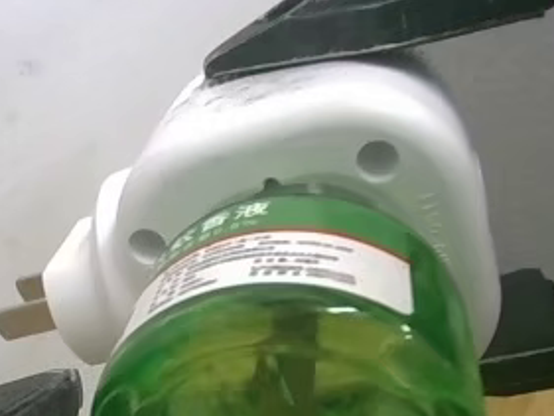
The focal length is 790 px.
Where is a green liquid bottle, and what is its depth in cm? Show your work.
Position in the image: (290, 415)
Edges: (97, 394), (482, 394)
Size in pixels = 482 - 97 = 385 px
Actual size ≈ 4.2 cm
Depth = focal length * actual size / size in pixels = 790 * 4.2 / 385 = 8.6 cm
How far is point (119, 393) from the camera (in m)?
0.09
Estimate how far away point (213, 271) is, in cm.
8.6
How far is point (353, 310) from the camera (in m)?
0.08
